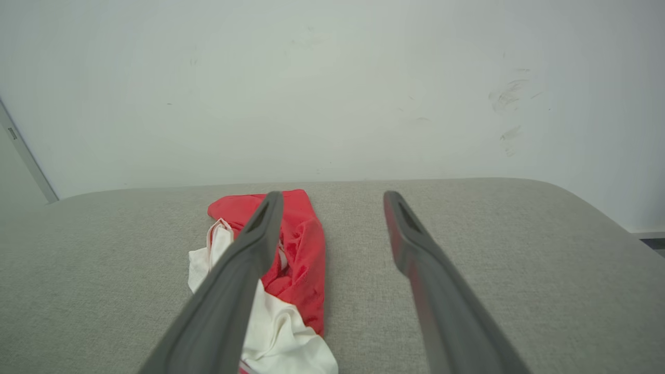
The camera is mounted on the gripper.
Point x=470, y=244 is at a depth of 29 centimeters.
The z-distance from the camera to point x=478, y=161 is 63 centimeters.
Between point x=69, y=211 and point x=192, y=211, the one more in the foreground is point x=192, y=211.
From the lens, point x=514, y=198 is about 38 centimeters away.
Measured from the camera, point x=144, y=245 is 34 centimeters away.
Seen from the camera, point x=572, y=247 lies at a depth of 28 centimeters.
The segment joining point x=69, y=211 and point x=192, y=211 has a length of 31 centimeters.
